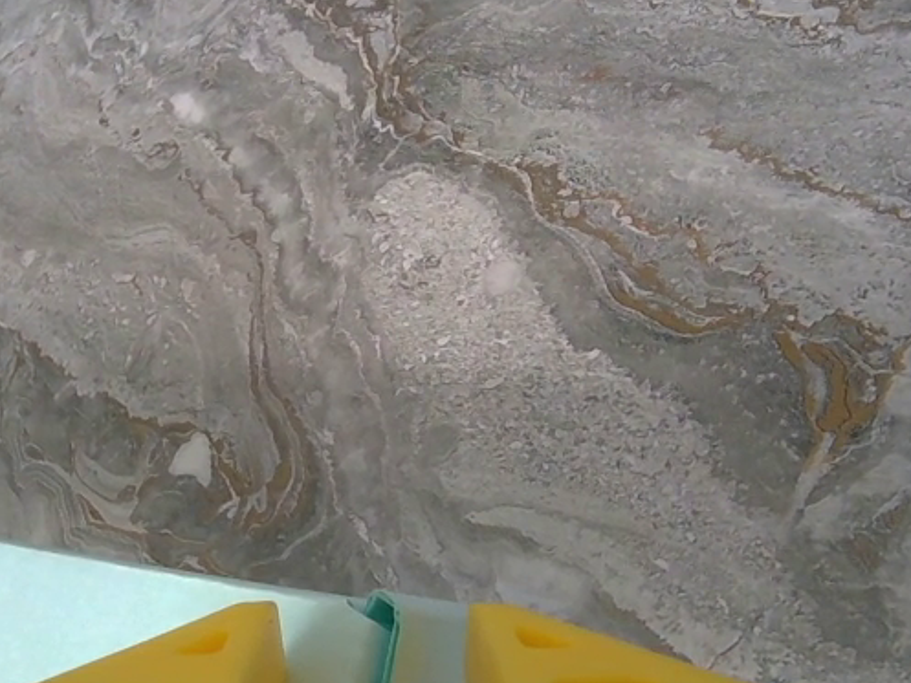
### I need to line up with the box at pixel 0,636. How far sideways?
From here, 6.8cm left.

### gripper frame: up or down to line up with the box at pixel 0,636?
Move down.

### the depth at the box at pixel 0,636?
Roughly 12.9cm.

